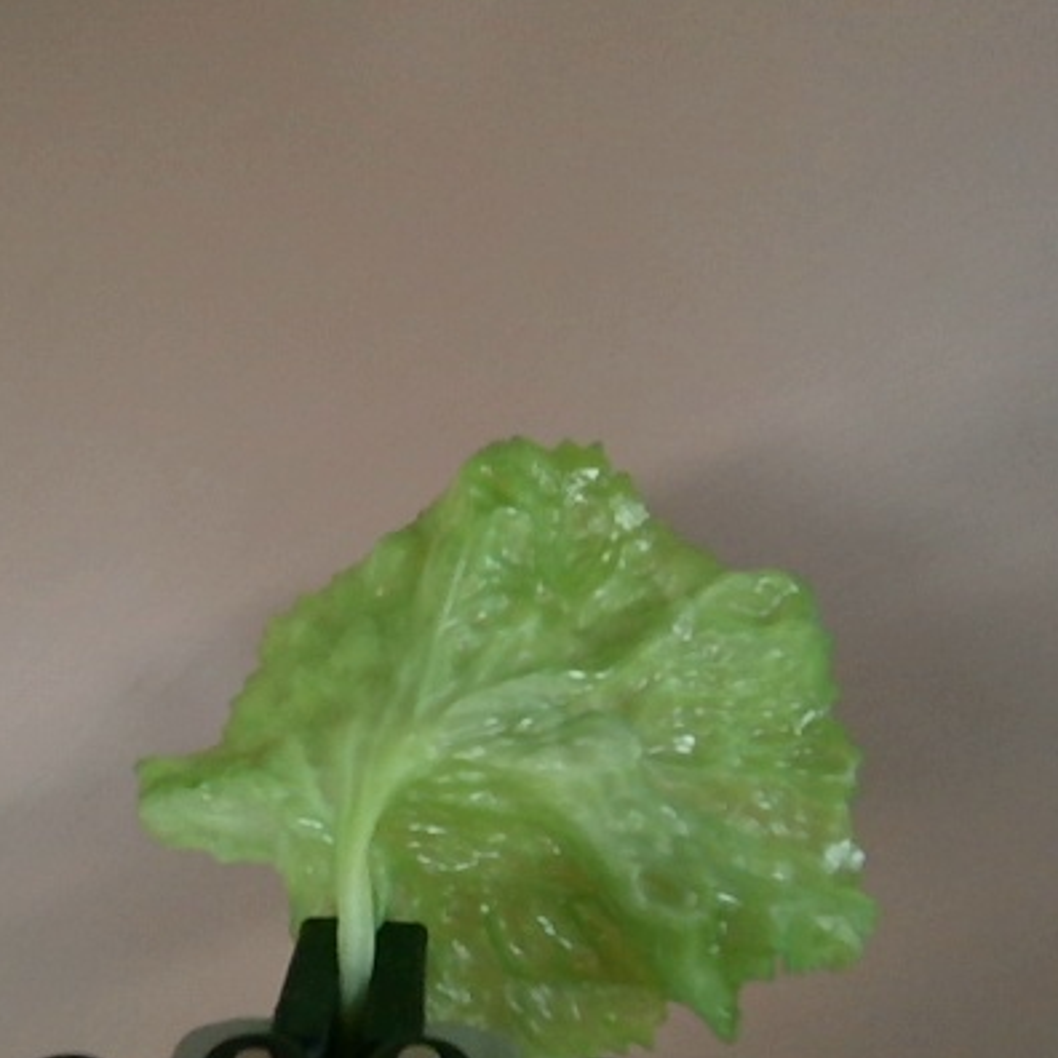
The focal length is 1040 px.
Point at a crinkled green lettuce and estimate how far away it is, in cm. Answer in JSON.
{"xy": [543, 736], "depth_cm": 15.7}
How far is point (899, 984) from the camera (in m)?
0.338
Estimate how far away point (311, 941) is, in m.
0.153
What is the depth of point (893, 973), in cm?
33.8
